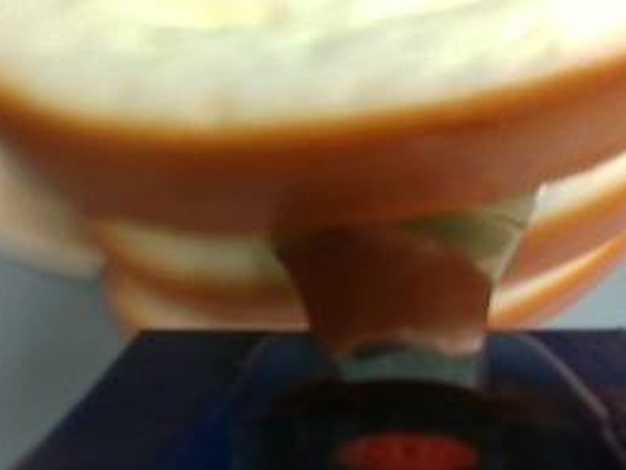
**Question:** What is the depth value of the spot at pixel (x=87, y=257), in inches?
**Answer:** Roughly 5.3 in

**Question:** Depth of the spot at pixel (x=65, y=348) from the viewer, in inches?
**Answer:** Roughly 5.7 in

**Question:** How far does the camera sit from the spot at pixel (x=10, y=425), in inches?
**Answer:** Roughly 5.6 in

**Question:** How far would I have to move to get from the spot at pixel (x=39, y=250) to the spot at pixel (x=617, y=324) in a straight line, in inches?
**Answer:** Roughly 4.3 in

